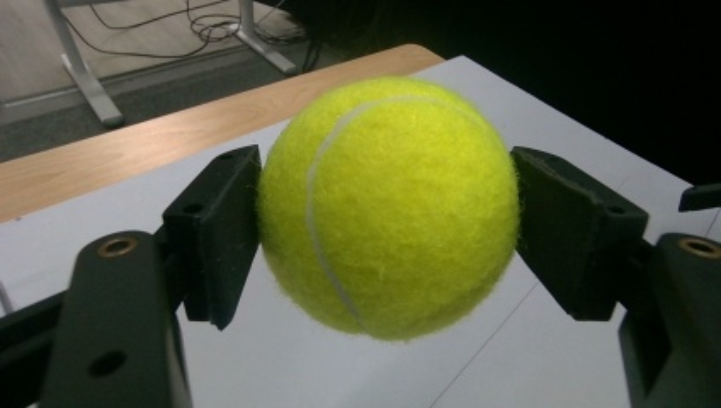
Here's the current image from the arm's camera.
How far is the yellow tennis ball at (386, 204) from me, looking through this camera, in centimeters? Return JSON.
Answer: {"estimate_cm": 8.0}
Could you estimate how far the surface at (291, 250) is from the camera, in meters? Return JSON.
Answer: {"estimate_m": 0.090}
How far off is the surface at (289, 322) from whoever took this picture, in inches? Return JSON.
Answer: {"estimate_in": 10.2}
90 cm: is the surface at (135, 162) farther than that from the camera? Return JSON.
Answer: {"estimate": false}
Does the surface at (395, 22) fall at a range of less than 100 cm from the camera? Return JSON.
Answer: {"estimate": false}
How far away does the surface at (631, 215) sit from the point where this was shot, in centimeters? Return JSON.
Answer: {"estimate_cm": 7.5}
